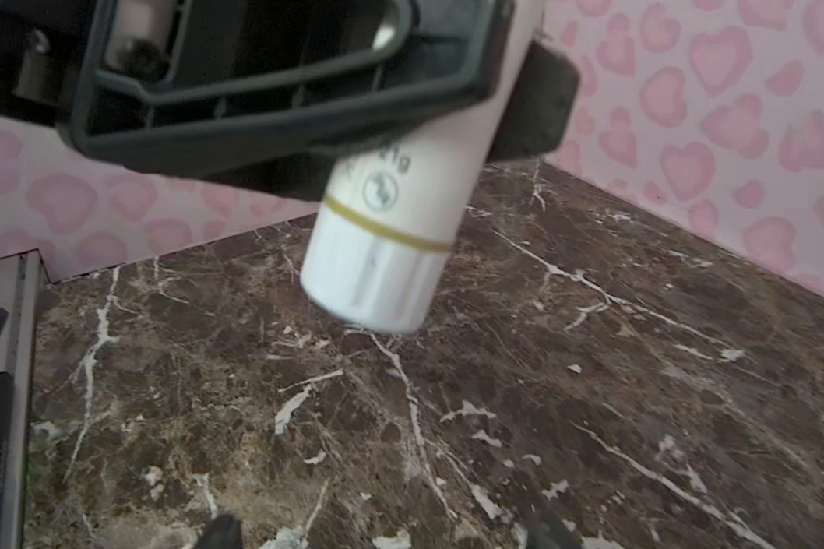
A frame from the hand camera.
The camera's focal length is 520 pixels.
The lateral offset of the stick seen at (x=401, y=199) from the gripper fingertips is 0.2 in to the right.
The vertical component of the stick seen at (x=401, y=199)'s offset from the gripper axis, in the wrist image, is 2.0 in up.
The fingertips would come level with the stick seen at (x=401, y=199) after a forward move of 0.5 in.
